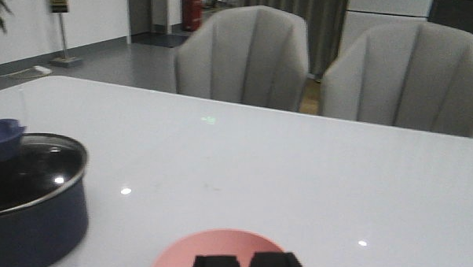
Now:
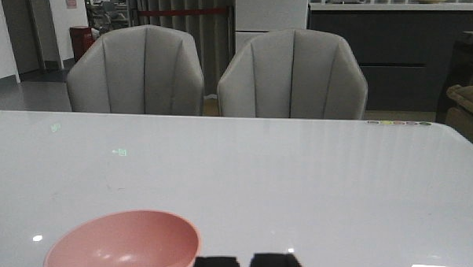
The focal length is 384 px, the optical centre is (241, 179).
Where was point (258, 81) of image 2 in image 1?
[367, 77]
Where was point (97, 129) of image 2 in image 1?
[200, 116]
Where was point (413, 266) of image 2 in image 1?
out of view
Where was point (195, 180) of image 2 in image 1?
[291, 192]
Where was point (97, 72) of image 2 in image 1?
[204, 50]
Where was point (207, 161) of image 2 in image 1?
[305, 170]
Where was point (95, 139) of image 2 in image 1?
[197, 127]
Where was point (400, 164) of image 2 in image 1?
out of view
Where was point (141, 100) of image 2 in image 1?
[242, 81]
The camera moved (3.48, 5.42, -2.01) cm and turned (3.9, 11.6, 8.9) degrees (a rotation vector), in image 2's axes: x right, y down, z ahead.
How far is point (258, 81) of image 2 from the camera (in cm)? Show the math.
Same point in image 1: (367, 77)
Lens distortion: small
With the camera's turn undone = (367, 77) rotated by (-3.9, -11.6, -8.9) degrees = (270, 97)
Disparity in y = 97 − 81 = 16 px
Pixels from centre = 97 − 179 = -82 px
Depth = (focal length × move down − pixels from centre × move ahead) ÷ disparity = (384 × 5.42 − (-82) × (-2.01)) ÷ 16 = (2081.28 − 164.82) ÷ 16 = 1916.46 ÷ 16 = 119.8 cm
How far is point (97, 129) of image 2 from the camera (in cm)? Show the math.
Same point in image 1: (200, 116)
Lens distortion: small
With the camera's turn undone = (200, 116) rotated by (-3.9, -11.6, -8.9) degrees = (112, 154)
Disparity in y = 154 − 129 = 25 px
Pixels from centre = 154 − 179 = -25 px
Depth = (focal length × move down − pixels from centre × move ahead) ÷ disparity = (384 × 5.42 − (-25) × (-2.01)) ÷ 25 = (2081.28 − 50.25) ÷ 25 = 2031.03 ÷ 25 = 81.2 cm
